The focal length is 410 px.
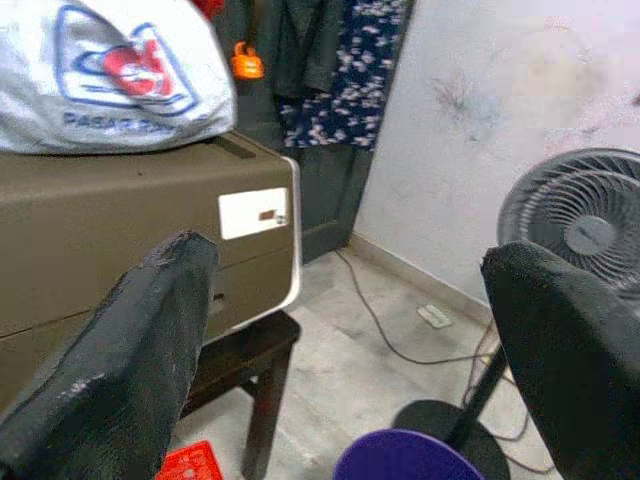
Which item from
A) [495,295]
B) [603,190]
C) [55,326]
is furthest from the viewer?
[603,190]

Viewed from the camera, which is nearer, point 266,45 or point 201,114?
point 201,114

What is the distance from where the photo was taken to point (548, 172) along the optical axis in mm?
662

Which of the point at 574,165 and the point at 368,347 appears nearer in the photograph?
the point at 574,165

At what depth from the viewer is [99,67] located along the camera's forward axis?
444mm

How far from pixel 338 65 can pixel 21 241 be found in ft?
3.39

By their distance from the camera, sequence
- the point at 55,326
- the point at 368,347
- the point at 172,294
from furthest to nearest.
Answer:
the point at 368,347
the point at 55,326
the point at 172,294

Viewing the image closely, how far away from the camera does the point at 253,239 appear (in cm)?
50.2

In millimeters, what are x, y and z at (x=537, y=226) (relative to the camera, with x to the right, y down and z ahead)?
(364, -12, 684)

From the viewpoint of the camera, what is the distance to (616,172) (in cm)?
62.2

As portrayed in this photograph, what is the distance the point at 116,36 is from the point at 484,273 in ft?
1.58

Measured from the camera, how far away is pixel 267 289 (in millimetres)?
542

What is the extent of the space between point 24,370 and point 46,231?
0.395 ft

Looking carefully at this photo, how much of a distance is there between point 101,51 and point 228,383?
0.46m

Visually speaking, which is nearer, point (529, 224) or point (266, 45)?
point (529, 224)

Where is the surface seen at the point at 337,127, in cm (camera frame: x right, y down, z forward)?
(5.4, -34.1, 131.2)

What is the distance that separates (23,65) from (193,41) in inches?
7.59

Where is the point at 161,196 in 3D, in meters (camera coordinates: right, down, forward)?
(-0.159, -0.037, 0.408)

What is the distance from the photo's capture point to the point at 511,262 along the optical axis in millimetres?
87

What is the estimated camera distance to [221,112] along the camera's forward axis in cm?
56.3

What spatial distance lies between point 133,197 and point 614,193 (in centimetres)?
67.4

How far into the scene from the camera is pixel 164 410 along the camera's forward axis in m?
0.07

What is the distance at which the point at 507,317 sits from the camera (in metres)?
0.09
